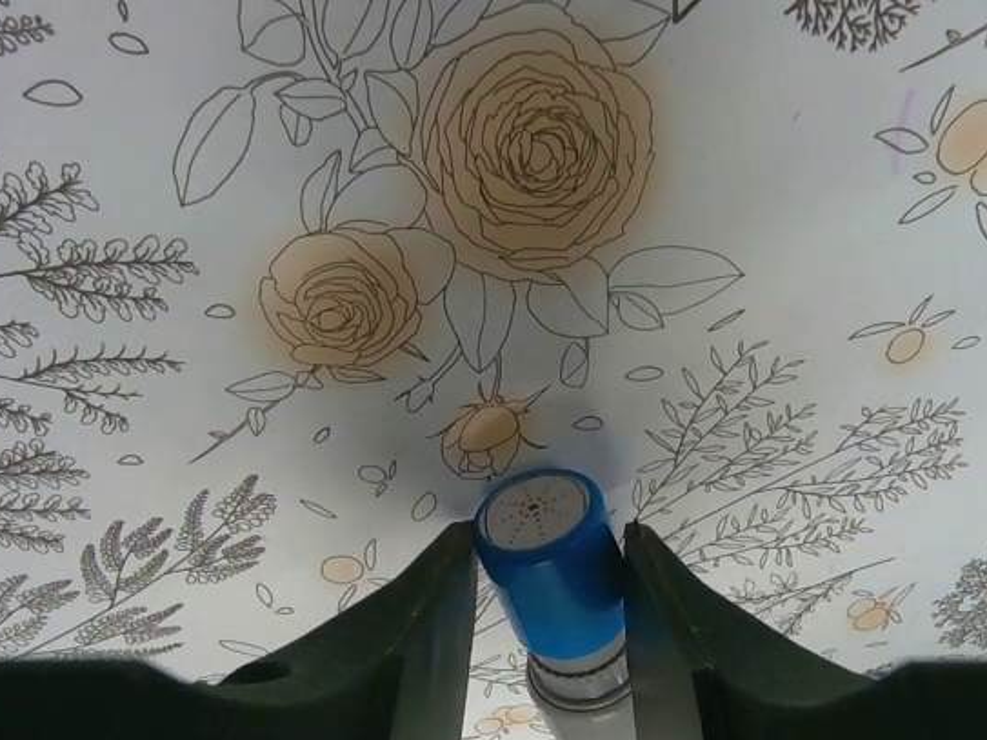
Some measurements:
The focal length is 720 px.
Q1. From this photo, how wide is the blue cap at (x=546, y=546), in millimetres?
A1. 24

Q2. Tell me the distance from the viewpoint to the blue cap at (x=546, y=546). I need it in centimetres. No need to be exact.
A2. 13

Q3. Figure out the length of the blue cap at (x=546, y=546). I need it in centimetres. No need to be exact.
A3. 4

